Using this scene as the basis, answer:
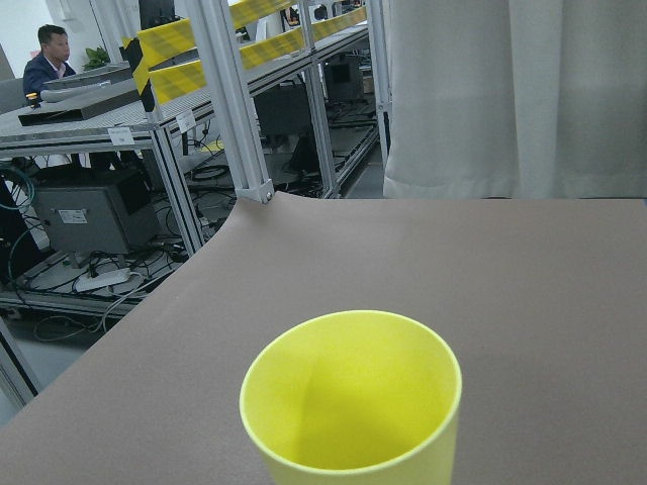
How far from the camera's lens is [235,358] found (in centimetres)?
33.4

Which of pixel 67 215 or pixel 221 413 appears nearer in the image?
pixel 221 413

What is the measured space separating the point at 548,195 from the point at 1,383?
1178 millimetres

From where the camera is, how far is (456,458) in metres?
0.24

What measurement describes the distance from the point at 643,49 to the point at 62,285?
2.24 m

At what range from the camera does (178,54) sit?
1.46 m

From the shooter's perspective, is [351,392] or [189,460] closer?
[351,392]

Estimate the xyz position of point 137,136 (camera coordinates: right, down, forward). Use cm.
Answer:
(-54.5, -31.6, 137.8)

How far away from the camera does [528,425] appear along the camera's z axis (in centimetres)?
24.5

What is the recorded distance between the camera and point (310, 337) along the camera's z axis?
0.21 metres

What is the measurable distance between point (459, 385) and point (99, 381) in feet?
0.91

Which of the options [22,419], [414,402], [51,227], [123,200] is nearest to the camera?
[414,402]

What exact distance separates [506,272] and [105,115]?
1.61 m

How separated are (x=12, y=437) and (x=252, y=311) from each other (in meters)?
0.18

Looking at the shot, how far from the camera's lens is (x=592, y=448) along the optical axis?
0.748 ft

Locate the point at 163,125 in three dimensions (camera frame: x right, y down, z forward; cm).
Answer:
(-46.0, -34.1, 134.6)

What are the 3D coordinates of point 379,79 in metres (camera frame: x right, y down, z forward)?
(0.127, -0.376, 1.067)

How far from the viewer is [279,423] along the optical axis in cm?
19.5

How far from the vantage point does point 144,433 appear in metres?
0.29

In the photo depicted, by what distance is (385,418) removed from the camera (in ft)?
0.70

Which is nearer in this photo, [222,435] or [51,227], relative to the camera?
[222,435]

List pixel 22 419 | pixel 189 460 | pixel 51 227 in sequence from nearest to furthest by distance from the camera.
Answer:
pixel 189 460 → pixel 22 419 → pixel 51 227

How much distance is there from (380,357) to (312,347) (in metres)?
0.03
